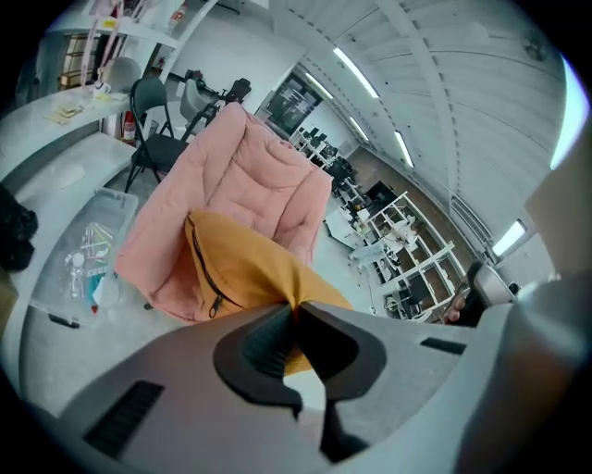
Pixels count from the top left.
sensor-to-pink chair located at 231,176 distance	0.6m.
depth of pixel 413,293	2.3m.
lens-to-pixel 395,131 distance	2.4m.
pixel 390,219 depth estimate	3.7m.
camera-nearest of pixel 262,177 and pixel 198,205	Pixel 198,205.
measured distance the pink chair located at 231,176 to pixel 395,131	3.9m.
